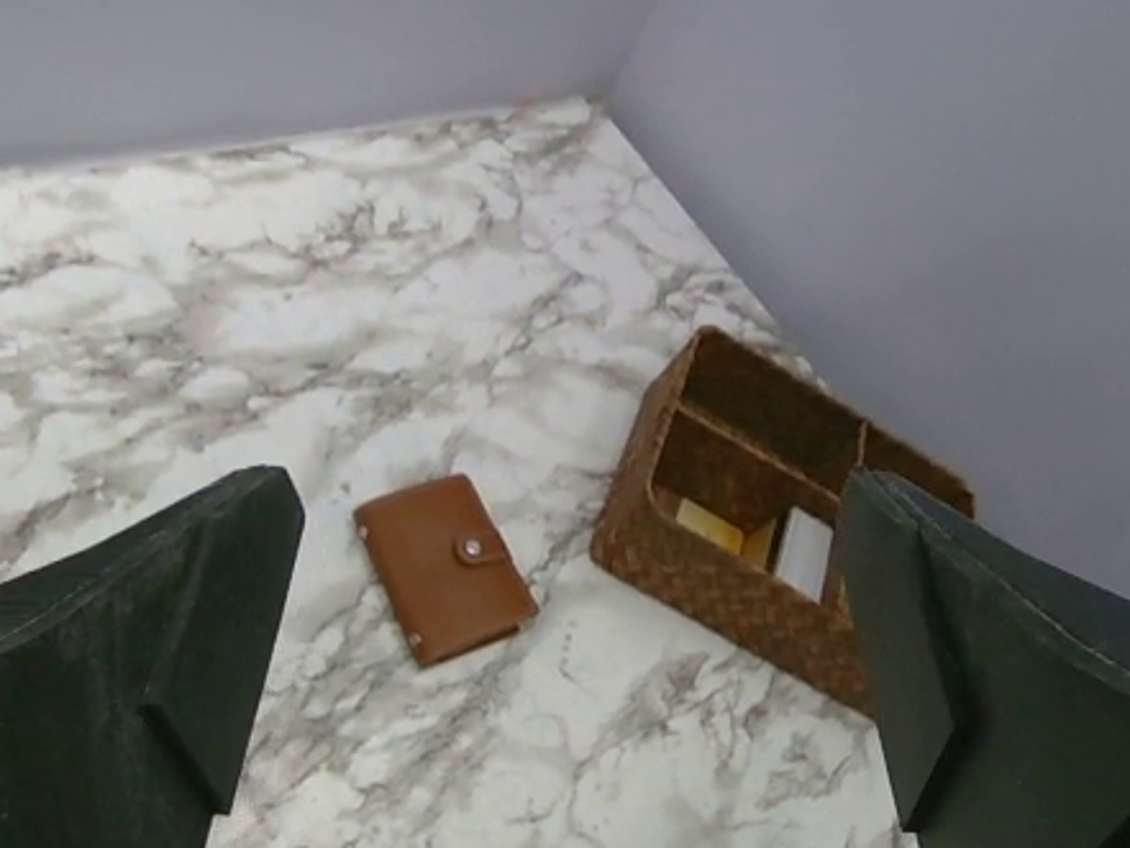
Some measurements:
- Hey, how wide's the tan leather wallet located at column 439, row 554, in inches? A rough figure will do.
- 3 inches
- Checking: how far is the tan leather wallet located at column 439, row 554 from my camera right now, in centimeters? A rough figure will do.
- 61 centimeters
